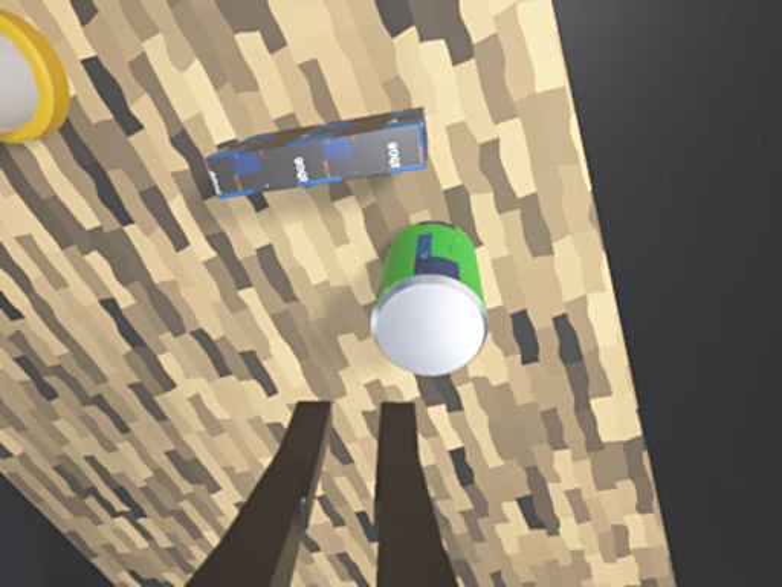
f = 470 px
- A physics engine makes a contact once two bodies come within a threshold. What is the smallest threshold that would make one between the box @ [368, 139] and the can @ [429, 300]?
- 5.7 cm
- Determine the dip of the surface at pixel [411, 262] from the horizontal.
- 90°
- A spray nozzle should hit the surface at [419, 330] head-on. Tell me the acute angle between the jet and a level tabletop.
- 90°
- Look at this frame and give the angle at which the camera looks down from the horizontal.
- 62°
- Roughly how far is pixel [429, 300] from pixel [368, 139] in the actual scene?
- 10.0 cm
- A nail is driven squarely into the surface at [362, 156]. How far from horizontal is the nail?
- 90°
